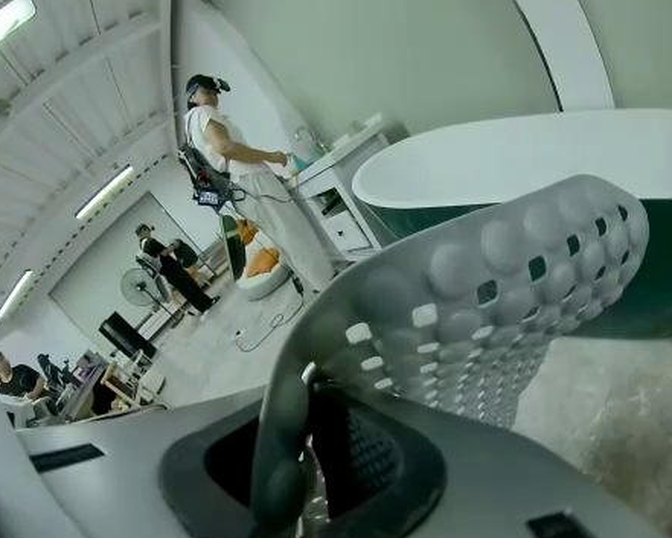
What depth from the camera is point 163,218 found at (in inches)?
161.65

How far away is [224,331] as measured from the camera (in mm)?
2268

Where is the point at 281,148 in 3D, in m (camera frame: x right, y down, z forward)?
(-0.478, -1.089, 1.904)

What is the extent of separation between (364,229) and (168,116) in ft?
13.157

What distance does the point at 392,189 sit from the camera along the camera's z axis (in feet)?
2.918

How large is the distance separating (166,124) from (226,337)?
3.689 meters

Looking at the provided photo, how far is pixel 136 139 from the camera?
2.588m

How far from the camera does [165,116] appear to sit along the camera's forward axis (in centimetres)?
280.1

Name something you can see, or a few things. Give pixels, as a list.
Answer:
- bathtub [553, 165]

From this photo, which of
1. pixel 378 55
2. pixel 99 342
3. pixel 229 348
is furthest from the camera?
pixel 99 342

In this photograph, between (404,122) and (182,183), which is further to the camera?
(182,183)

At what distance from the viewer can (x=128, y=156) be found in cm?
293.2

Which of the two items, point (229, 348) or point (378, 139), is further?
point (229, 348)

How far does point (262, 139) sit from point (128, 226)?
13.124ft

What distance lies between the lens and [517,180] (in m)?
0.743

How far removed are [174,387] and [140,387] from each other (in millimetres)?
610

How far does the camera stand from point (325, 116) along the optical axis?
1.534 m

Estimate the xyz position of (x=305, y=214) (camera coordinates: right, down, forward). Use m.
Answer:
(-0.194, -0.355, 1.461)
